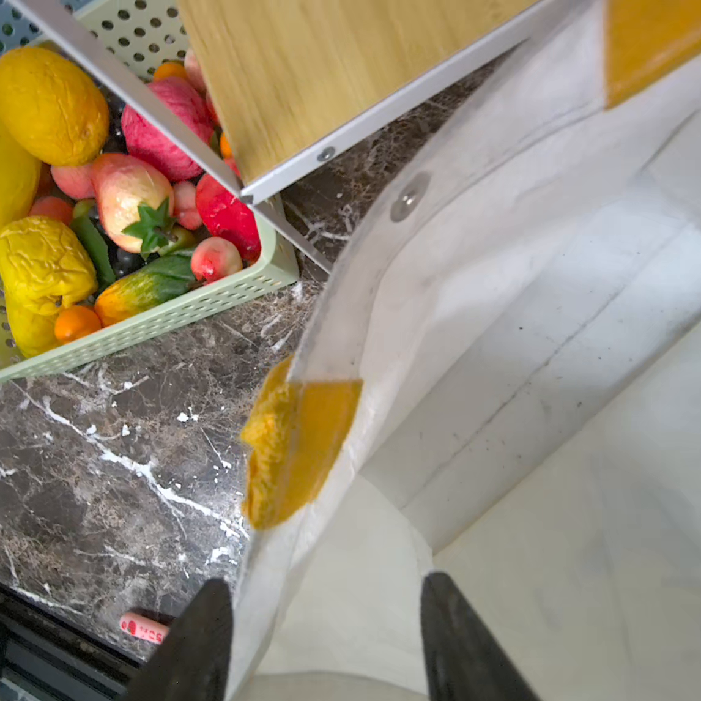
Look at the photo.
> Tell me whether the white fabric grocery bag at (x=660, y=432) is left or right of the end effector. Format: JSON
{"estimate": "right"}
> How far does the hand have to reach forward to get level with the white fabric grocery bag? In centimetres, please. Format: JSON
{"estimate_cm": 12.8}
